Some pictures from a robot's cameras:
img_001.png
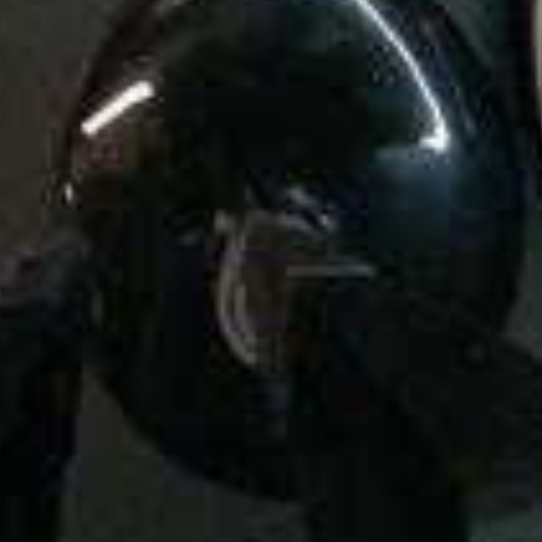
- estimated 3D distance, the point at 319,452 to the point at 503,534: 0.05 meters
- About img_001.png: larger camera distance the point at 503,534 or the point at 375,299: the point at 375,299
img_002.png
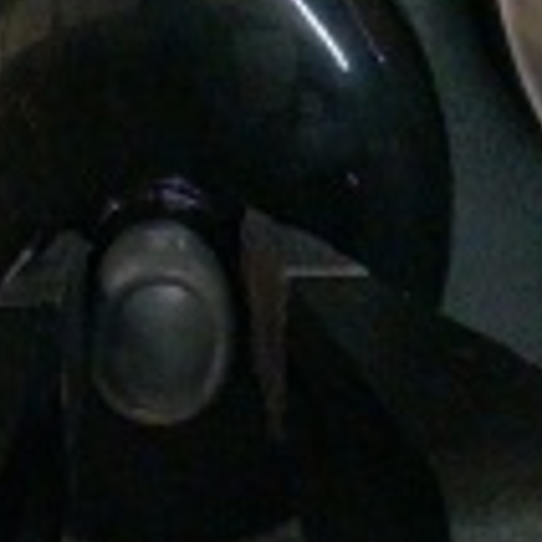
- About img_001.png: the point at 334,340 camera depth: 0.10 meters
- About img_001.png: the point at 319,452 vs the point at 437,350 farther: the point at 319,452
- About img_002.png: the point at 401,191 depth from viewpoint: 0.15 meters
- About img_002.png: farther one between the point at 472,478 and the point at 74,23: the point at 74,23
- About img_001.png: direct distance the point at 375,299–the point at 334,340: 0.01 meters
